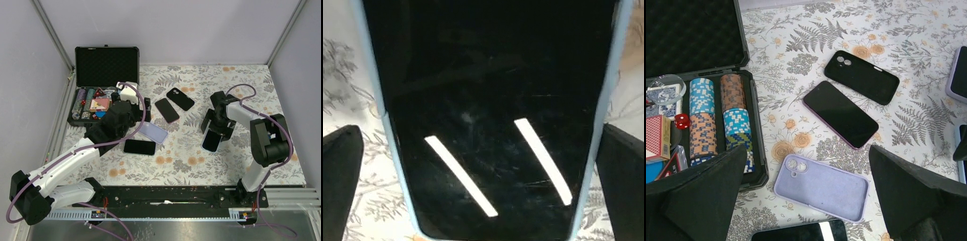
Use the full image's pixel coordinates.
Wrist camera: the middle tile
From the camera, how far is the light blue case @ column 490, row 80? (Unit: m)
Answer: 0.127 m.
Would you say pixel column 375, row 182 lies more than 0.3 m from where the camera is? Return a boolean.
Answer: False
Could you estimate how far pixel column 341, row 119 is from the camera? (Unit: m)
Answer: 0.159 m.
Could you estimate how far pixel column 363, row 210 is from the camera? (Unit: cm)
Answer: 20.6 cm.
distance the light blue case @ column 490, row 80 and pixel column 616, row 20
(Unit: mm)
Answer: 41 mm.
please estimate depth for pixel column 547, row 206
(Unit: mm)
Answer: 169 mm.
